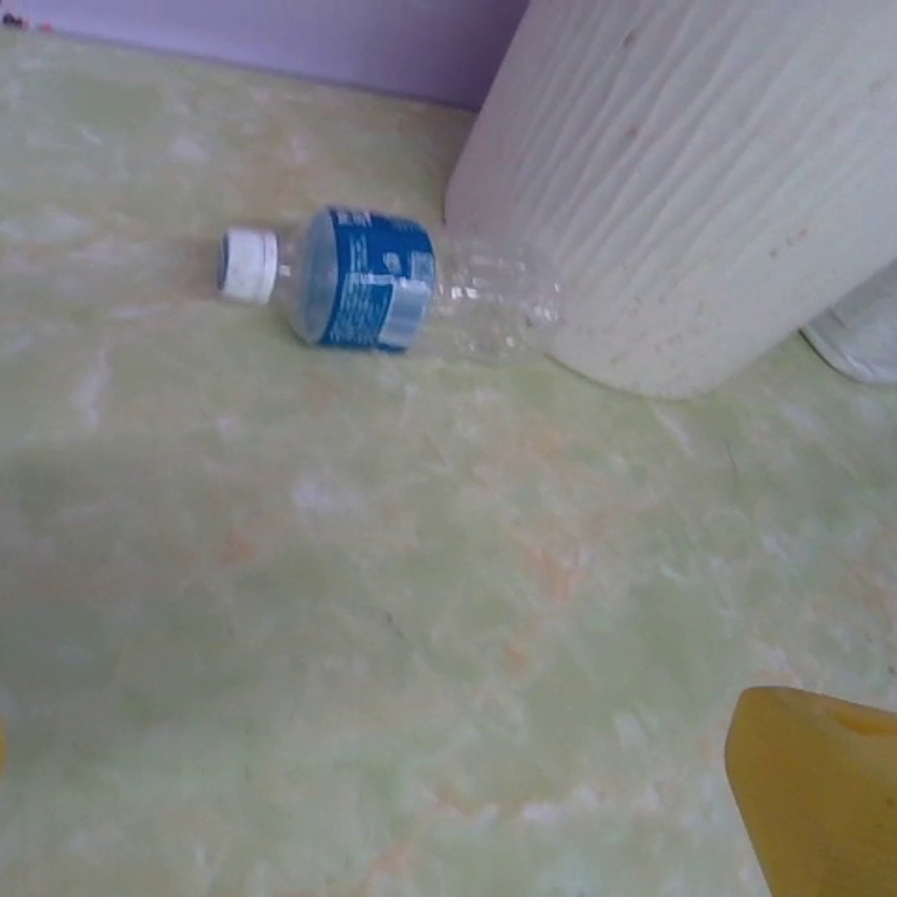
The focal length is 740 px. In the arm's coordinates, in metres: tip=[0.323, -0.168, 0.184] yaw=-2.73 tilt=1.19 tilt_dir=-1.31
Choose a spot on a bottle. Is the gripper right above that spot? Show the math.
Bottle: at (359, 279)
Spot straight below the gripper: (170, 857)
Gap right in the picture ≈ 0.036 m
Gap up in the picture ≈ 0.211 m
Picture right, in the arm's axes = (cos(yaw), sin(yaw)) = (cos(-2.73), sin(-2.73)) = (-0.916, -0.400)
Picture up, in the arm's axes = (-sin(yaw), cos(yaw)) = (0.400, -0.916)
Move = gap right * picture right + gap up * picture up = 0.036 * (-0.916, -0.400) + 0.211 * (0.400, -0.916) = (0.051, -0.208) m
New position = tip + move = (0.323, -0.168) + (0.051, -0.208) = (0.374, -0.376) m
Distance to move = sqrt(0.051^2 + (-0.208)^2) = 0.214 m
Lined up (within 0.02 m)? 0.214 >= 0.02, so no
